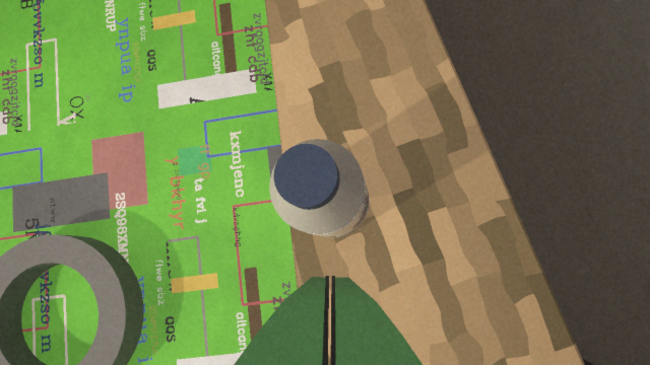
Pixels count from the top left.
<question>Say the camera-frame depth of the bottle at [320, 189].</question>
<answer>~21.9 centimeters</answer>
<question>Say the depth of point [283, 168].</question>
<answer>~22.3 centimeters</answer>
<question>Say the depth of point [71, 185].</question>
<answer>~36.0 centimeters</answer>
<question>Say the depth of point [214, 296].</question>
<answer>~33.4 centimeters</answer>
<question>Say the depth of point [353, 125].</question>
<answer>~33.9 centimeters</answer>
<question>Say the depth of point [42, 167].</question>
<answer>~36.5 centimeters</answer>
